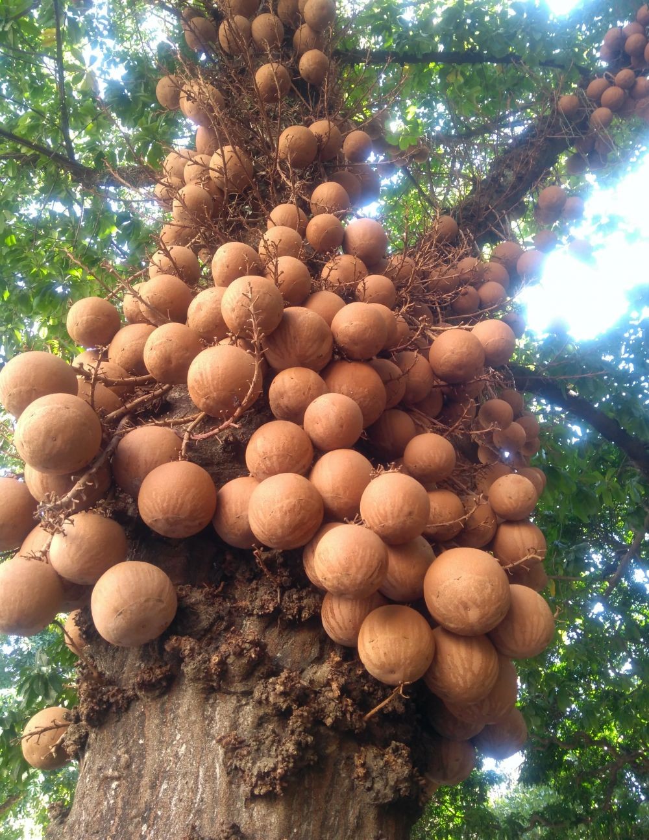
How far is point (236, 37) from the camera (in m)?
3.05
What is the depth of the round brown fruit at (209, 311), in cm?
180.4
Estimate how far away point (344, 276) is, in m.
2.17
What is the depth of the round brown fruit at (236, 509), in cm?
157.5
